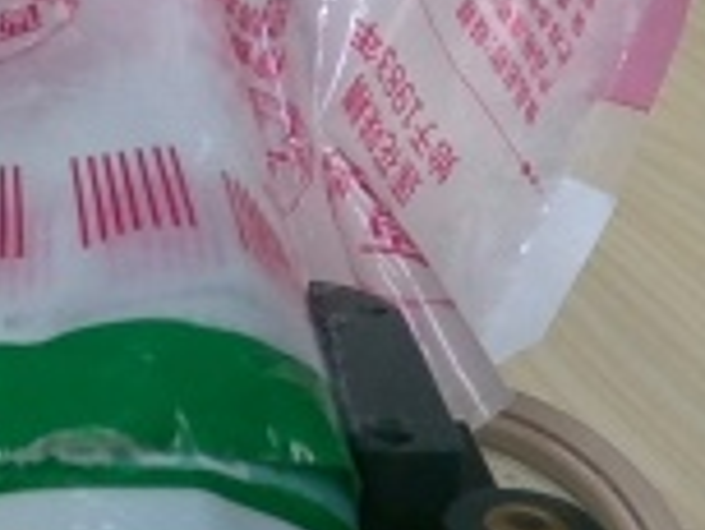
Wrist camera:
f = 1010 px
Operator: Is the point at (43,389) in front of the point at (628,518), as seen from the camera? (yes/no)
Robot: yes
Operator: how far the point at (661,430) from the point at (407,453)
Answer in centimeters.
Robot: The distance is about 22.3 centimetres.
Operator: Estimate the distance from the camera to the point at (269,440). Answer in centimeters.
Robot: Looks like 7.8 centimetres.
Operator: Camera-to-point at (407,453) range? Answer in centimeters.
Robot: Somewhere near 8.2 centimetres.
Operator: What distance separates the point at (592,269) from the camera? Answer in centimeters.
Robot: The camera is 32.9 centimetres from the point at (592,269).
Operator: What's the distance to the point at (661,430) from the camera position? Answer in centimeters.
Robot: The depth is 28.9 centimetres.
